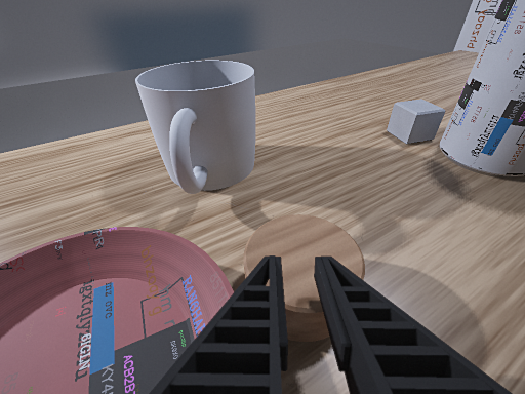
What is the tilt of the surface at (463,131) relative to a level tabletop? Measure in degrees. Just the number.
90
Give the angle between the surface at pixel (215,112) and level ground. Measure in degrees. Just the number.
89
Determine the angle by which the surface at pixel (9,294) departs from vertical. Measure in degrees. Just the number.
54
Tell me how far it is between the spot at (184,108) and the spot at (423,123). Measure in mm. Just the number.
198
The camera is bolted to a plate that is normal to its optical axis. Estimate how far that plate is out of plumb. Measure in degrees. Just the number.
39
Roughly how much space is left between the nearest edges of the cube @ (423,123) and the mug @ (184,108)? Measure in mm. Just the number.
133
